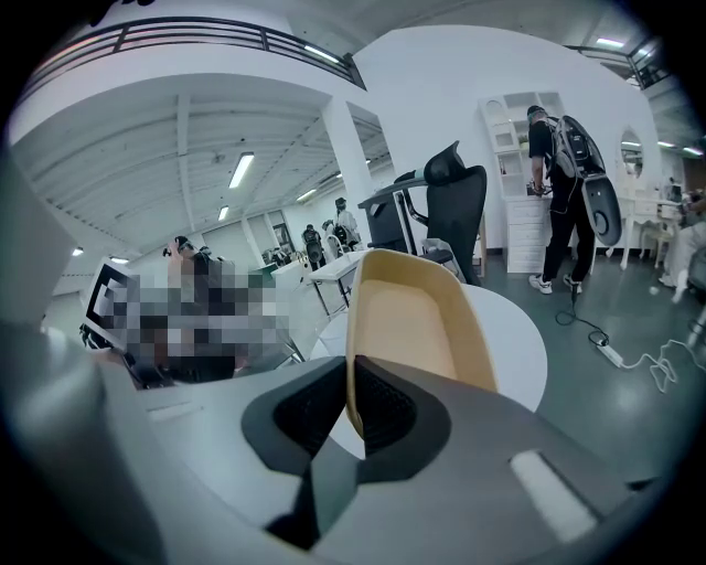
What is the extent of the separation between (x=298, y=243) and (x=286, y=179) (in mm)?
2098

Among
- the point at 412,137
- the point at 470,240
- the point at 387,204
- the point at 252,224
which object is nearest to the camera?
the point at 470,240

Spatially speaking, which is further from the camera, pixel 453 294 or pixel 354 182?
pixel 354 182

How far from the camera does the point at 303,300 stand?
329.6 cm

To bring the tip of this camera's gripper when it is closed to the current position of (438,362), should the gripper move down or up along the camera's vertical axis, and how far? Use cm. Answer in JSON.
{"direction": "down", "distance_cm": 3.2}

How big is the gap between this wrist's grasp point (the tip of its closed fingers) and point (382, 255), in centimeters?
10.6

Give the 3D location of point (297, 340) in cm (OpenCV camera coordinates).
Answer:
(-76.0, 86.8, 213.5)

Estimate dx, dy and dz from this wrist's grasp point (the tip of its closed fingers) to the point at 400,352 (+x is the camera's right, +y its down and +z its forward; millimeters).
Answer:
(52, 18, 40)

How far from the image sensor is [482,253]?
1.51 meters

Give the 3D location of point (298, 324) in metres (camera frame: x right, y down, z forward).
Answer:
(-0.852, 0.752, 2.482)

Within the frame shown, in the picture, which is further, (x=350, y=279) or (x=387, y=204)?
(x=350, y=279)

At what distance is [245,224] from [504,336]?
253.53 inches

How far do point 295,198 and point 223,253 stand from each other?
311.2cm

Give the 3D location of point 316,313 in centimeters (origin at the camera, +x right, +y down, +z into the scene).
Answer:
(-60.2, 60.4, 264.6)

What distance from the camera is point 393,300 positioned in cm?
17.5

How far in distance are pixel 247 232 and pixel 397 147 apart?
5214mm

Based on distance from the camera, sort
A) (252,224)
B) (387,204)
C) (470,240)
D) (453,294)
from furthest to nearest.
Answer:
(252,224), (387,204), (470,240), (453,294)

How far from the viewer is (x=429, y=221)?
100.6cm

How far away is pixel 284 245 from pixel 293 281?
197.6 centimetres

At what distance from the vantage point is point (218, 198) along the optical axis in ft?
11.22

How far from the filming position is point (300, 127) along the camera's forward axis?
7.003 feet

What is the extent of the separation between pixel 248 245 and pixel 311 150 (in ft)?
12.93

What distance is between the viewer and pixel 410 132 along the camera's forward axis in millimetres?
1819

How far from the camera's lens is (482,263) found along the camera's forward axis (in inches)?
60.67

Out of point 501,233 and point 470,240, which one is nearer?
point 470,240

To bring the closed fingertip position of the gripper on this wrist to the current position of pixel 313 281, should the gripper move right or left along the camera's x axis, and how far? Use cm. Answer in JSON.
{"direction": "left", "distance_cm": 43.3}

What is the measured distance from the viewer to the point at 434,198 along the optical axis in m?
0.92
